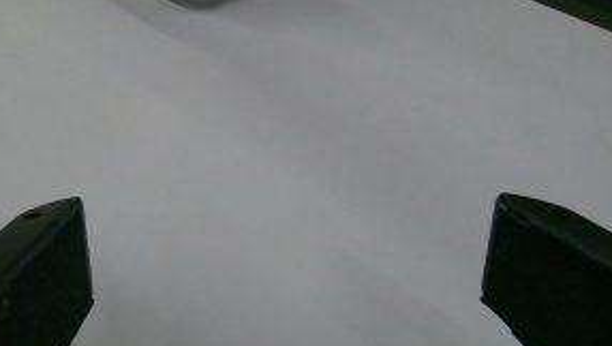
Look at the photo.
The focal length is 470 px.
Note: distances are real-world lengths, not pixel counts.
How far are the point at 548,63 and the point at 129,73 from each other?
27.4 cm
How far are the point at 542,30 and the point at 187,180 from each other?
31.8 cm
How far are the point at 602,129 and the point at 414,270 from each other?
18.0 cm
